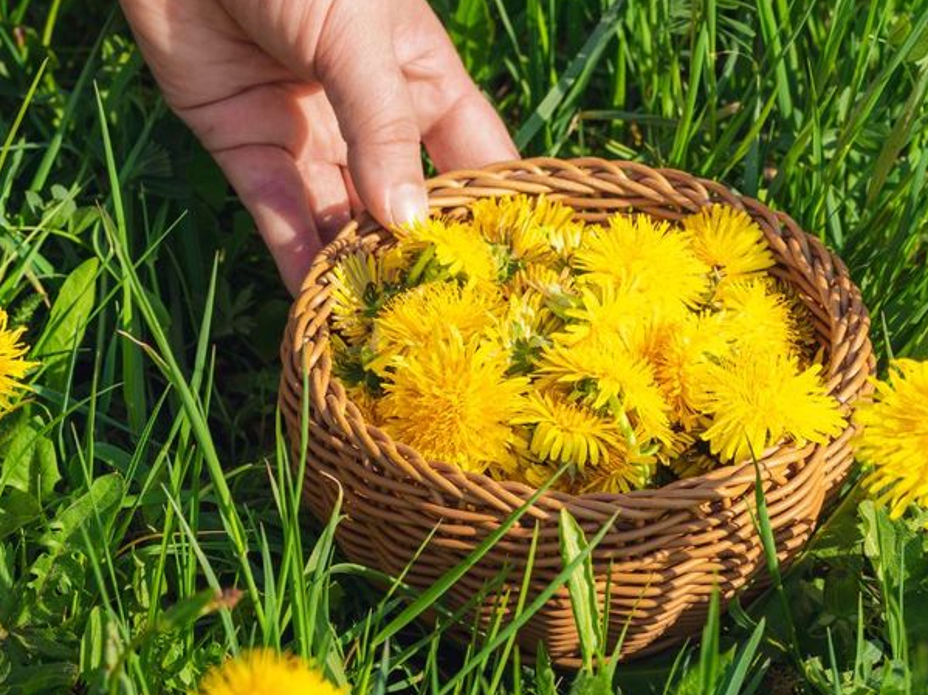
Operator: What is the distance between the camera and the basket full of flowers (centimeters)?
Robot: The camera is 68.1 cm from the basket full of flowers.
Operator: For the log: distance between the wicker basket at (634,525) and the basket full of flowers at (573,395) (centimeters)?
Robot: About 4.9 cm apart.
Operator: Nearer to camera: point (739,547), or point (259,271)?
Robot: point (739,547)
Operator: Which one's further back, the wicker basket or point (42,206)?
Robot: Point (42,206) lies farther out.
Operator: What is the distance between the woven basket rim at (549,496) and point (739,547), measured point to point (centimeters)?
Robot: That's roughly 6.6 cm.
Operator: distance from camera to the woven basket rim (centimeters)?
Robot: Estimated at 64.6 cm.
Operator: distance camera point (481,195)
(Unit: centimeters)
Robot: The camera is 75.8 cm from point (481,195).
